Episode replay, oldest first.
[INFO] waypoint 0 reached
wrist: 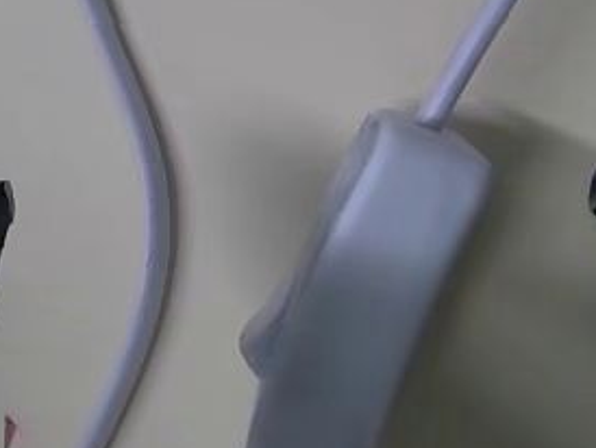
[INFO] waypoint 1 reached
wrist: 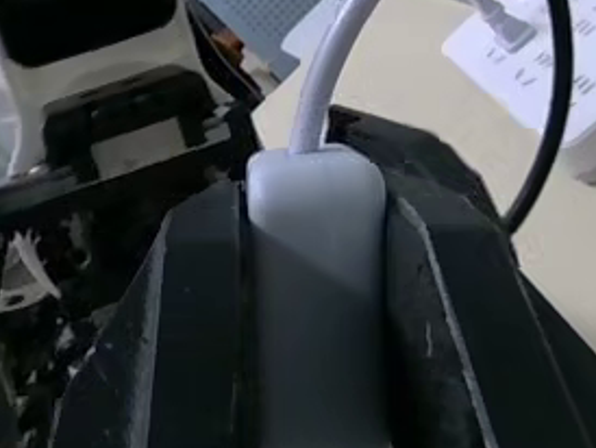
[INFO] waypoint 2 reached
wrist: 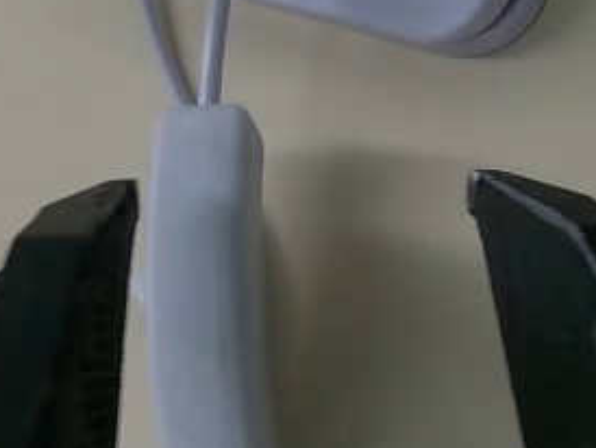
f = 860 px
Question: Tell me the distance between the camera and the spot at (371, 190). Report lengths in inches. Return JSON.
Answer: {"estimate_in": 5.9}

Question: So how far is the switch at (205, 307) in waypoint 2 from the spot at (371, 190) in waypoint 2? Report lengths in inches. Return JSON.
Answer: {"estimate_in": 1.5}

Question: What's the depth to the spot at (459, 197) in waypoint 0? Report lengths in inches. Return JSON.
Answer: {"estimate_in": 3.9}

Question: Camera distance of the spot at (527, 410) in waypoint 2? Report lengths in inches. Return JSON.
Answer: {"estimate_in": 3.6}

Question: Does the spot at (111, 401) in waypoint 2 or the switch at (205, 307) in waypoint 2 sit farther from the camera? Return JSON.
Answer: {"estimate": "switch at (205, 307) in waypoint 2"}

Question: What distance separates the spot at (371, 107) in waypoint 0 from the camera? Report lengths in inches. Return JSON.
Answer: {"estimate_in": 4.8}

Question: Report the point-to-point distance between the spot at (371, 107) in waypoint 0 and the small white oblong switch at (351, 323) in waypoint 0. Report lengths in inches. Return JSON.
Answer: {"estimate_in": 1.3}

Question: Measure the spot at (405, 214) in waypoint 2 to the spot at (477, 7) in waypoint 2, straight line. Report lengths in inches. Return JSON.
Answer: {"estimate_in": 1.4}

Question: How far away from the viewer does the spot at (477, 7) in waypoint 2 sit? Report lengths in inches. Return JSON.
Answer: {"estimate_in": 5.3}

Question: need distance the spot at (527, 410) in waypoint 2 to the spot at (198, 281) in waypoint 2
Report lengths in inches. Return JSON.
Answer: {"estimate_in": 2.1}

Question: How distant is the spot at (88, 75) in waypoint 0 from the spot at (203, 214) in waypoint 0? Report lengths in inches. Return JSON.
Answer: {"estimate_in": 1.4}

